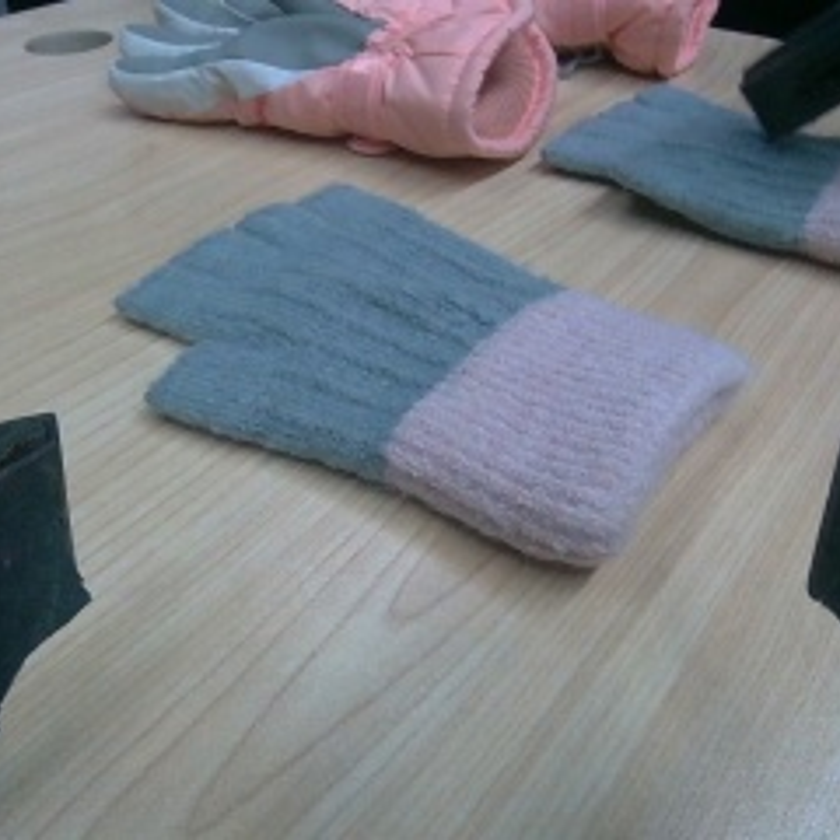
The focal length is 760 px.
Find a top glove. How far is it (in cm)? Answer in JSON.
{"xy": [418, 78], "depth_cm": 27.4}
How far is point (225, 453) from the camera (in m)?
0.181
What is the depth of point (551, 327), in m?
0.188
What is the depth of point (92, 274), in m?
0.243
